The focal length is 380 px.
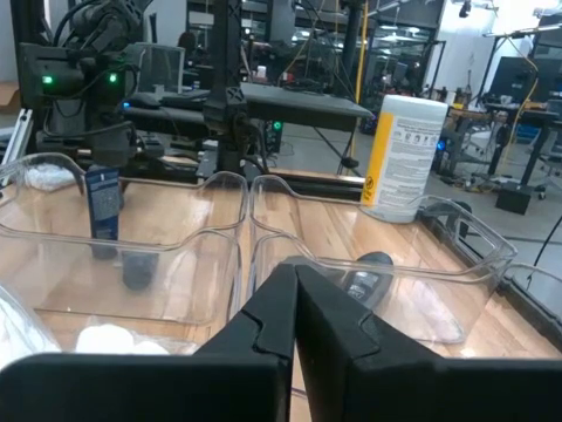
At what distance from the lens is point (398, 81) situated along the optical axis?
180.92 inches

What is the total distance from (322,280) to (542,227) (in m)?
4.622

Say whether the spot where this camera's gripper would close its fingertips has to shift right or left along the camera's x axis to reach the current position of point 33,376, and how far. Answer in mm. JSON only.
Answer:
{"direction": "left", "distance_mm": 28}

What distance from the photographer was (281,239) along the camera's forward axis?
0.313 m

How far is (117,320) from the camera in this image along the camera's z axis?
13.46 inches

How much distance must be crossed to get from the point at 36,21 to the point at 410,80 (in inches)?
181.88

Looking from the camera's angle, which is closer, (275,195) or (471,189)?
(275,195)

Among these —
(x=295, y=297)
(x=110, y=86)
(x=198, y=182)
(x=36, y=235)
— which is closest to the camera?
(x=295, y=297)

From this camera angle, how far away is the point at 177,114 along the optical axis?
111.8 centimetres

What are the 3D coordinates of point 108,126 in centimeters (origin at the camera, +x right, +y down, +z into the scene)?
(-25.0, -12.3, 53.6)

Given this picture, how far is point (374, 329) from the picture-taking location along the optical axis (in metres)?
0.067

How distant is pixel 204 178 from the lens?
2.412ft

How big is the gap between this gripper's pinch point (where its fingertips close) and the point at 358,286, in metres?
0.242

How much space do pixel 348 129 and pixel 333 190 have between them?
396 millimetres

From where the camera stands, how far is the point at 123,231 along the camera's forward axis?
519 mm

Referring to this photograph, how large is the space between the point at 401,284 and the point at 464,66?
17.214ft

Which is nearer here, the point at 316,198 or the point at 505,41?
the point at 316,198

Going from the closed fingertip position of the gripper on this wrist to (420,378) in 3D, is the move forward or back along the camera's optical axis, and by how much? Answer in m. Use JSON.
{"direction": "back", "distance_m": 0.070}

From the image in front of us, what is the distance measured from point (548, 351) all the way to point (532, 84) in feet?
17.359

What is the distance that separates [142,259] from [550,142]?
19.243 feet

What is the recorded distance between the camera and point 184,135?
112.2 cm

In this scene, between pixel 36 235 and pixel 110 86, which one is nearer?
pixel 36 235

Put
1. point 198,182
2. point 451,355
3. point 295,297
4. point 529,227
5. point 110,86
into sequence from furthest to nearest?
point 529,227 > point 198,182 > point 110,86 > point 451,355 > point 295,297

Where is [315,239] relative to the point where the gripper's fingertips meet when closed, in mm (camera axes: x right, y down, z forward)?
(47, 25, 479)

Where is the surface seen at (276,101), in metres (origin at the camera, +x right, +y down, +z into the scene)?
(-0.013, -0.315, 1.097)

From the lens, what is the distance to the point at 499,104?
454.5 cm

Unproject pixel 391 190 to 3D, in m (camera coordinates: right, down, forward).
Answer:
(0.195, -0.036, 0.681)
